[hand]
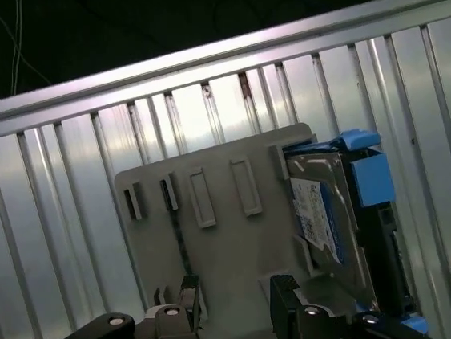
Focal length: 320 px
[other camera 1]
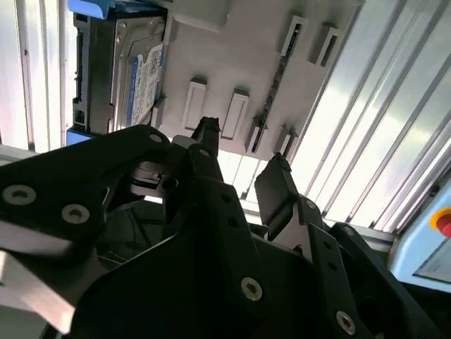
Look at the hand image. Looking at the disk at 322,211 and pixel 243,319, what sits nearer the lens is the disk at 322,211.
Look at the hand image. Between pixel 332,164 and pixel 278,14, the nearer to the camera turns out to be pixel 332,164.
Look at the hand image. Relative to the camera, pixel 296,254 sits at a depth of 32.5 centimetres.
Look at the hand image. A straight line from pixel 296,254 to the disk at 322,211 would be 11.1 centimetres long.
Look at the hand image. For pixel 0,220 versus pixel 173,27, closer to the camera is pixel 0,220.
